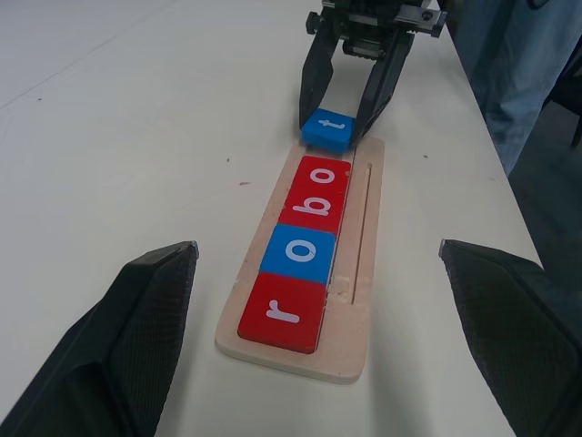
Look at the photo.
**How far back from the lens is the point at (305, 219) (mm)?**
187

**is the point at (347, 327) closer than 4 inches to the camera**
no

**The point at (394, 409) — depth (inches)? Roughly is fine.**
5

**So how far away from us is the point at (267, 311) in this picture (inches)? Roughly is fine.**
6

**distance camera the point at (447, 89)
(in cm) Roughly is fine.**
33

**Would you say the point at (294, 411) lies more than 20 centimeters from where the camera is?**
no

